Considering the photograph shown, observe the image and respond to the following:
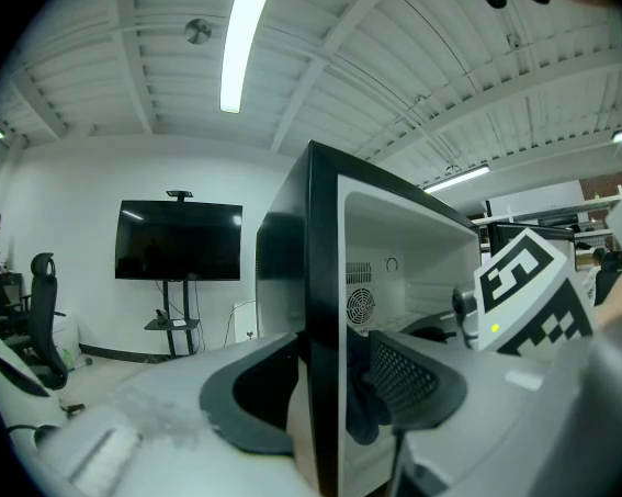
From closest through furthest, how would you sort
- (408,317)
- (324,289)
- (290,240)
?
(324,289) < (290,240) < (408,317)

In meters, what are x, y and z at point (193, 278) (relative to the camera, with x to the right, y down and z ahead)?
(-1.033, 0.254, 1.314)

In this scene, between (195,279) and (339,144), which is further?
(339,144)

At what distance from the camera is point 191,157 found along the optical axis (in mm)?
1749

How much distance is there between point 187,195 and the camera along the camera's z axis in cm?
143.0

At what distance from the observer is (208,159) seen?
1838 mm

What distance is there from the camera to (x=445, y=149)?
1.770m

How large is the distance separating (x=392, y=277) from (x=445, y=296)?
147 millimetres

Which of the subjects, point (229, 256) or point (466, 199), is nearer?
point (229, 256)

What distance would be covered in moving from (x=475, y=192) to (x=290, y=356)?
4.165m

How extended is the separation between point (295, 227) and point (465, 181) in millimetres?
3809

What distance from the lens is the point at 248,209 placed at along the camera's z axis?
196.2 centimetres

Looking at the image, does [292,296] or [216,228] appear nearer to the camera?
[292,296]

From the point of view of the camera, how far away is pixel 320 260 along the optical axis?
0.317 feet

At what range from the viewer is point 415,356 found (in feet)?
0.180

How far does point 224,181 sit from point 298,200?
2229 mm

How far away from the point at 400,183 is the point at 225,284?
1915mm

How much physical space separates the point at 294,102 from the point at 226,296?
2.136m

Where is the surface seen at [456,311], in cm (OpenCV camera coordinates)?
(12.0, 5.3, 10.2)

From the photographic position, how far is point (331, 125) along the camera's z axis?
183.0cm

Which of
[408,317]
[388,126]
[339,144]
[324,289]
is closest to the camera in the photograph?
[324,289]

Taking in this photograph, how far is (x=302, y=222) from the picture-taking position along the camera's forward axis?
106 millimetres

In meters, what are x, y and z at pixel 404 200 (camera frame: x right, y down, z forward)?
(0.087, -0.046, 0.138)
